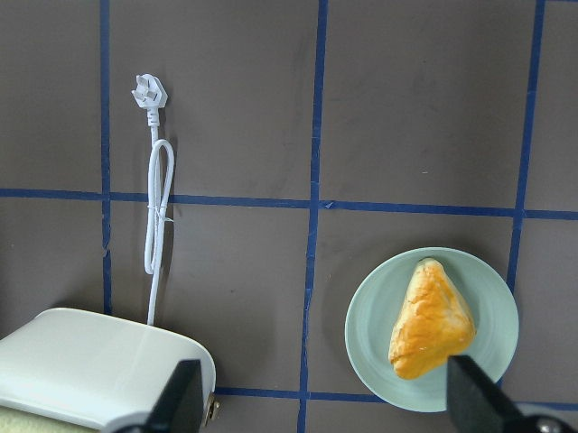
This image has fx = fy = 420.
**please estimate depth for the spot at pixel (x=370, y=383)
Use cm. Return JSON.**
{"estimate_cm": 50.0}

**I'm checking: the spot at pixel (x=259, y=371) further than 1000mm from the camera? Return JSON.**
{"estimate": false}

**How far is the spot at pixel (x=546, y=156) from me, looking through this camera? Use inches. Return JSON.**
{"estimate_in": 18.8}

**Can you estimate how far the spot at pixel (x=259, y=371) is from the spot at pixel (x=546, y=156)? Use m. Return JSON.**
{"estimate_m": 0.424}

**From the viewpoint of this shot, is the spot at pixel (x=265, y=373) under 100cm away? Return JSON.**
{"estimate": true}

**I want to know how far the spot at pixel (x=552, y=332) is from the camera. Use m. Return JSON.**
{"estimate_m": 0.506}

